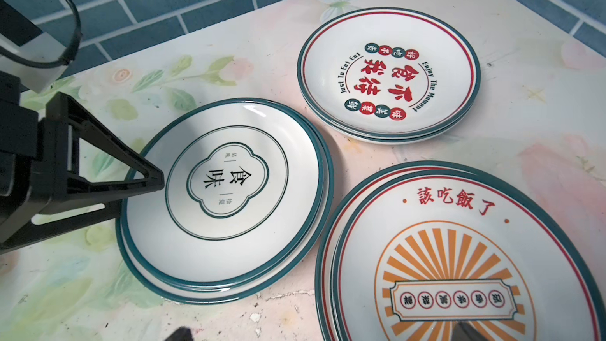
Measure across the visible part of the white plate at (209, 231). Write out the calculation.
Actual span ≈ 18.5 cm
Opposite edges: (192, 287), (260, 100)
Span in pixels = √((260 - 192)² + (287 - 100)²) = 199 px
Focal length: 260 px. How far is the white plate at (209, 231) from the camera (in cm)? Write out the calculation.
Depth = focal length · actual span / span in pixels = 260 · 18.5 / 199 = 24.2 cm
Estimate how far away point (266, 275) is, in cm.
20.9
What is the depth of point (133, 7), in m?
0.386
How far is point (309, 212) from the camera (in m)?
0.231
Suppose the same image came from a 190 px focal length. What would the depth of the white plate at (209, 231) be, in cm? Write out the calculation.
Depth = focal length · actual span / span in pixels = 190 · 18.5 / 199 = 17.7 cm
